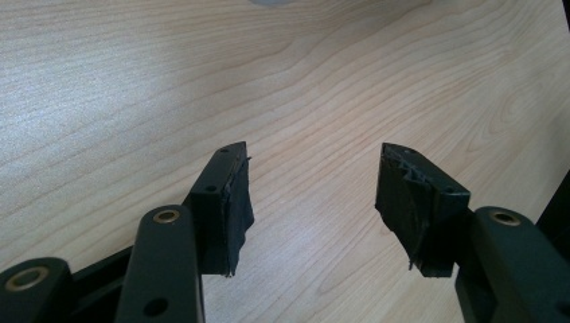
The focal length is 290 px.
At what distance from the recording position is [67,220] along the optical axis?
105mm

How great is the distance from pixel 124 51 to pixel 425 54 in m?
0.21

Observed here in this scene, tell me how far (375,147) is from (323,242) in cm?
7.2

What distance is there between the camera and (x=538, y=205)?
0.32 m

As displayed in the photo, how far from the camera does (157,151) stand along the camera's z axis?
0.12 metres

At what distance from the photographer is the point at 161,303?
0.05 metres

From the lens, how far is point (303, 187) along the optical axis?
0.16 m

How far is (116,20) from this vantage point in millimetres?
117

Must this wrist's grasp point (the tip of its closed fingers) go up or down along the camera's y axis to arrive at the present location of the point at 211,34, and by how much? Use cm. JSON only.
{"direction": "up", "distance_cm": 6.2}

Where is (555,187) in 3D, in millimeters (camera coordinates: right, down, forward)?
(327, 31, 350)

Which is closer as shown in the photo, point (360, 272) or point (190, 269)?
point (190, 269)

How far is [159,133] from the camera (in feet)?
0.40

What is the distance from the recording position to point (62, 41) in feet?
0.35

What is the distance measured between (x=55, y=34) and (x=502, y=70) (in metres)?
0.36

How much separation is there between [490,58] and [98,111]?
1.093ft

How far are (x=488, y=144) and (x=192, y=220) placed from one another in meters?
0.29

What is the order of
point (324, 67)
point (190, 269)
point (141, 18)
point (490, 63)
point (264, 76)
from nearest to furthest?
1. point (190, 269)
2. point (141, 18)
3. point (264, 76)
4. point (324, 67)
5. point (490, 63)

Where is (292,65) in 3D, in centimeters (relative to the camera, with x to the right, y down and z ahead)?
(0.4, -5.3, 16.1)

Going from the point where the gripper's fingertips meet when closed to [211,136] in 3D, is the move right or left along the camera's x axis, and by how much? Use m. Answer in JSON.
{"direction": "left", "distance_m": 0.044}

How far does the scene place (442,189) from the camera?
0.247ft

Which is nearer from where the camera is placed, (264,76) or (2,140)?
(2,140)

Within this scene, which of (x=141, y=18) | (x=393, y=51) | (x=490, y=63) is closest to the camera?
(x=141, y=18)

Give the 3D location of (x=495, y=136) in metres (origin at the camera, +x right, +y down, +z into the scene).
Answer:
(0.203, -0.024, 0.280)

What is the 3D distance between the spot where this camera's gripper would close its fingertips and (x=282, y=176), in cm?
4.3

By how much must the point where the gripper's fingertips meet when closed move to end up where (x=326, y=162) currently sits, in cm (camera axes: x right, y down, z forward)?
(1.4, -0.2, 5.7)

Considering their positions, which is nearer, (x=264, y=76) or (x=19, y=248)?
(x=19, y=248)
